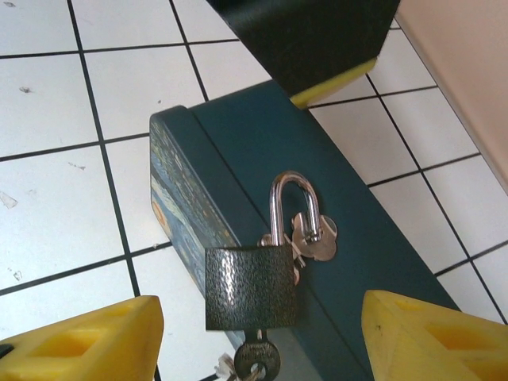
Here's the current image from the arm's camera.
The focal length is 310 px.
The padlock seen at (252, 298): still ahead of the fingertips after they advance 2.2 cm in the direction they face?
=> nope
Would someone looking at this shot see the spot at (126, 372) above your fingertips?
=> nope
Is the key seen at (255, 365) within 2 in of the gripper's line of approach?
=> yep
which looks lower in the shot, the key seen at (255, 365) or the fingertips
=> the key seen at (255, 365)
